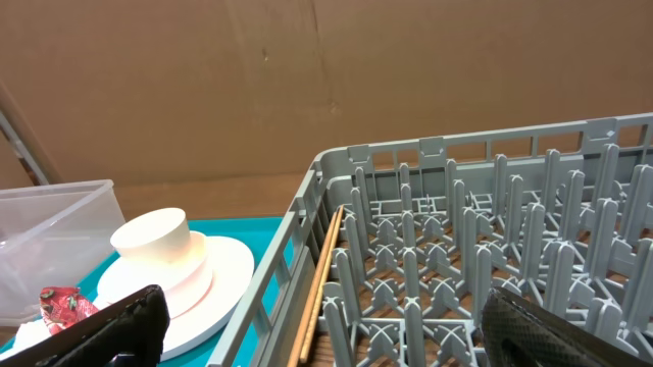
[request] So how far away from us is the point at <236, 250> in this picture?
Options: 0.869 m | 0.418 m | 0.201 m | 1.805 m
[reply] 0.418 m
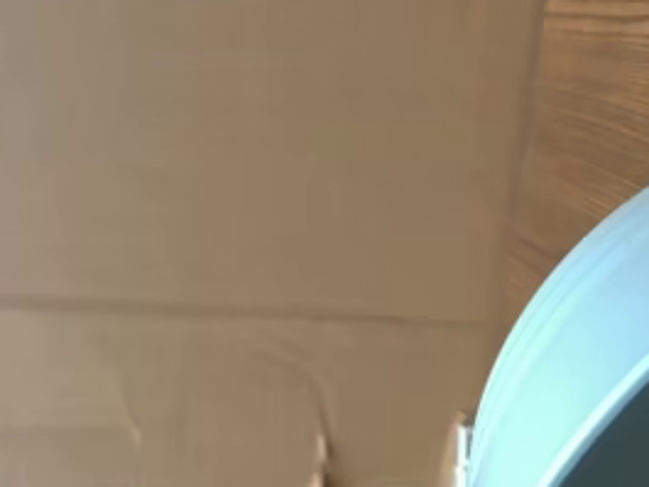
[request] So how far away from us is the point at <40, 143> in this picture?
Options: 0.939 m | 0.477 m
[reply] 0.477 m
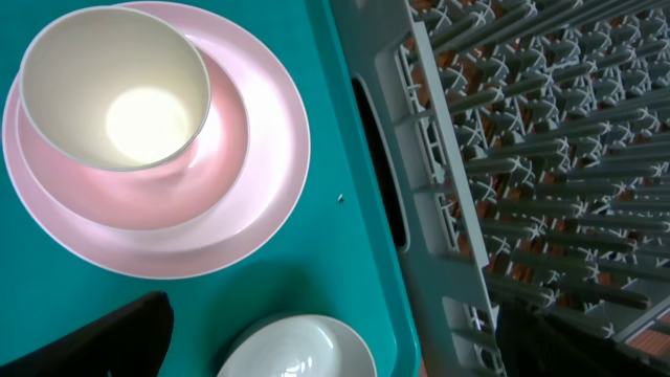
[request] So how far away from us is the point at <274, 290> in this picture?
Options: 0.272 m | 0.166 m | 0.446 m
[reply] 0.272 m
